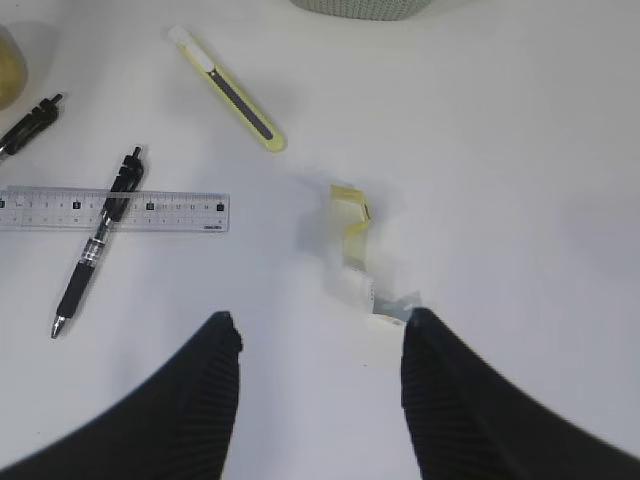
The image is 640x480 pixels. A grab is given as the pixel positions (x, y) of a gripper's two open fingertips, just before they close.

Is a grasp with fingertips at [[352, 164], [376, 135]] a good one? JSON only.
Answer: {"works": false, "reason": "misses"}

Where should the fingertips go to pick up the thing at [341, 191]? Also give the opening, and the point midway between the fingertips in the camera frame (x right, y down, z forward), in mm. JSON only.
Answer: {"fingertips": [[339, 217], [366, 188]], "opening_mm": 30, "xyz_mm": [23, -14, 363]}

